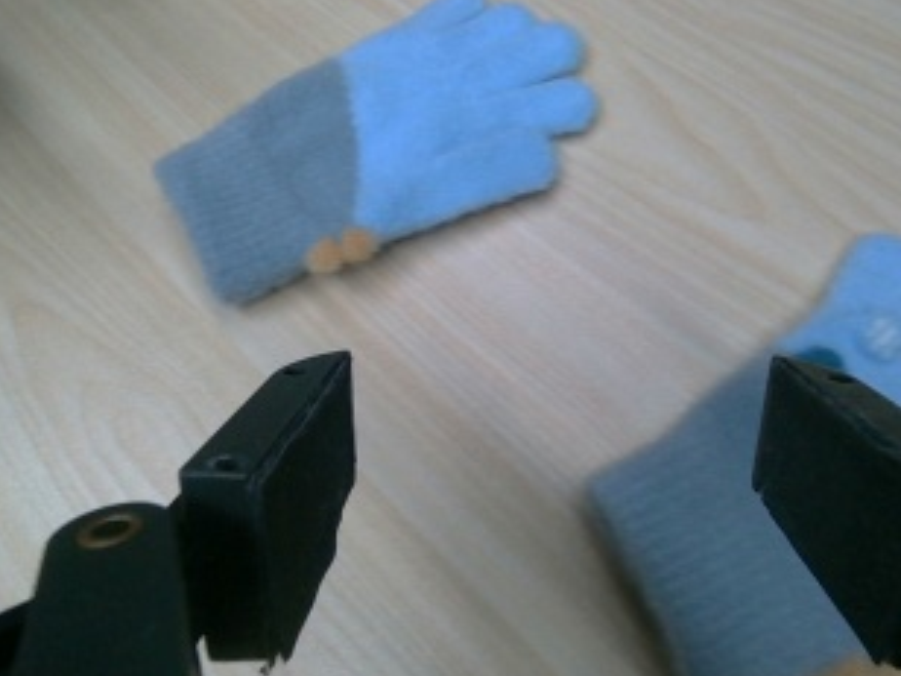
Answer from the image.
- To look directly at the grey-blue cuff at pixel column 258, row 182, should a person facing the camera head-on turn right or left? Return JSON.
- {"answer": "right"}
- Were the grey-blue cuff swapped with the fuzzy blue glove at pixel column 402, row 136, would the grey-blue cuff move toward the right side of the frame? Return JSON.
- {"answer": "yes"}
